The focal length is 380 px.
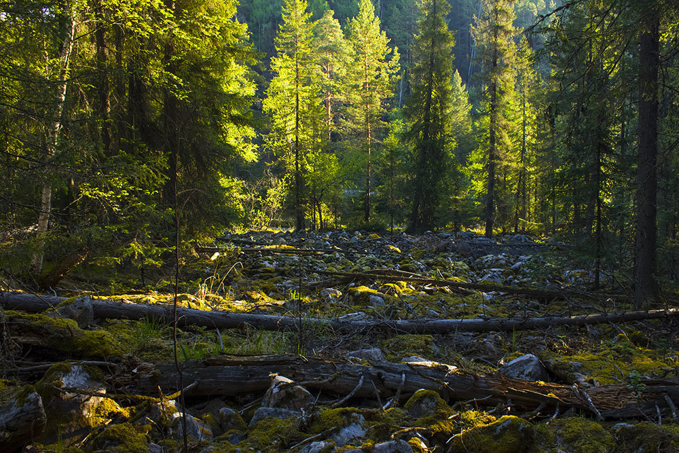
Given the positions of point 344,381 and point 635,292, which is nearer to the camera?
point 344,381

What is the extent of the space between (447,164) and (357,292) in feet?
64.8

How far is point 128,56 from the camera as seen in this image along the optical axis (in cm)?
816

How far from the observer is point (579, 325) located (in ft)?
18.6

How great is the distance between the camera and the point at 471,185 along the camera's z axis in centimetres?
3356

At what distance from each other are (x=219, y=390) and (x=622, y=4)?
667cm

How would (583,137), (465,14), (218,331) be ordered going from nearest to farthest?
(218,331), (583,137), (465,14)

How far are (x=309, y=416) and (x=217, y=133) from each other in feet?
27.6

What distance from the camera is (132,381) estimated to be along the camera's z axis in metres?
2.86

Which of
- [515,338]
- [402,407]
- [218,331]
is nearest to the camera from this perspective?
[402,407]

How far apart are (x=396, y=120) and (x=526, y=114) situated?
10779mm

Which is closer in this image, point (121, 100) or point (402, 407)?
point (402, 407)

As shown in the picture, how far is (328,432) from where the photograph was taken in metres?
2.38

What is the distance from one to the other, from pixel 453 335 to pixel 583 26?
35.0ft

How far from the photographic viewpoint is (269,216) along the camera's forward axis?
68.3ft

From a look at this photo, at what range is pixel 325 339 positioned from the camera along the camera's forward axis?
4.43 m

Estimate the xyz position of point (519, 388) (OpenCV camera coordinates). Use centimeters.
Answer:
(134, 121, 285)

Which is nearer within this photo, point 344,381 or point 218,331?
point 344,381

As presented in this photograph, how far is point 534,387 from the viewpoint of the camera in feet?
9.53

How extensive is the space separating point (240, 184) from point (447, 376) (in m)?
14.8

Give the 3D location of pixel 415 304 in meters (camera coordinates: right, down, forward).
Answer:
(1.34, 1.37, 6.70)

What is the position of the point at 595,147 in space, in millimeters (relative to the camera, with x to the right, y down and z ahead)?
(5625, -1728, 8359)

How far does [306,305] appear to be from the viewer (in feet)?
20.8
